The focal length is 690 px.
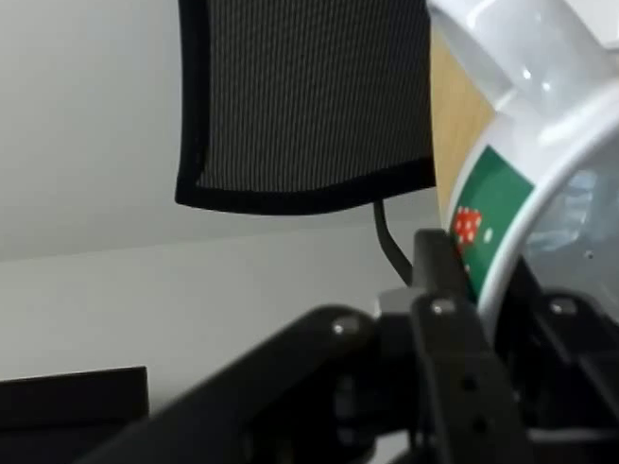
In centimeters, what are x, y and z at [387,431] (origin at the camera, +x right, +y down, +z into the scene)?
(1.4, 3.6, 12.7)

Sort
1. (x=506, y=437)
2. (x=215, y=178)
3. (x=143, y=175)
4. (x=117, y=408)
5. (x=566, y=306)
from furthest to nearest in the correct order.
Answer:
(x=143, y=175) → (x=117, y=408) → (x=215, y=178) → (x=566, y=306) → (x=506, y=437)

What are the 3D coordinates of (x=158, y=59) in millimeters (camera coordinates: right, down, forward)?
(-304, -350, 1395)

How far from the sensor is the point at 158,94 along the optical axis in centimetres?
144.7

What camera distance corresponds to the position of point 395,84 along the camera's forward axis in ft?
3.307

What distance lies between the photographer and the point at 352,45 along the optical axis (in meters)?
0.950

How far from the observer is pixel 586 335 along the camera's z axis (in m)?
0.117

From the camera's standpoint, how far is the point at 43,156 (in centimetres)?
149.4

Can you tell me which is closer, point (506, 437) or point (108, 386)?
point (506, 437)

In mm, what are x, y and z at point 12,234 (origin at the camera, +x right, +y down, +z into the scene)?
(-678, 5, 1614)

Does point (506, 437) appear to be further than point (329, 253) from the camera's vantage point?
No

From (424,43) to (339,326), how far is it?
2.989 feet

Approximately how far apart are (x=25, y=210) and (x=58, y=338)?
29.8cm

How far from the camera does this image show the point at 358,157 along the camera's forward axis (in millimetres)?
1086

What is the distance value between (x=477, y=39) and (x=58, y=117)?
1429 millimetres

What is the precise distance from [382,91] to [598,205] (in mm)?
841

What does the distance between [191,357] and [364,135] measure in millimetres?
728

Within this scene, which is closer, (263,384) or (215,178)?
(263,384)

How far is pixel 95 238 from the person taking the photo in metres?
1.677

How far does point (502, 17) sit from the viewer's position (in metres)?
0.130

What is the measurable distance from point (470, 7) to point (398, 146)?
0.961m

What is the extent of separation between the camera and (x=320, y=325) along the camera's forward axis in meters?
0.120

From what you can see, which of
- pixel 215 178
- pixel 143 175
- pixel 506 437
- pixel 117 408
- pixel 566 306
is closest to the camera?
pixel 506 437
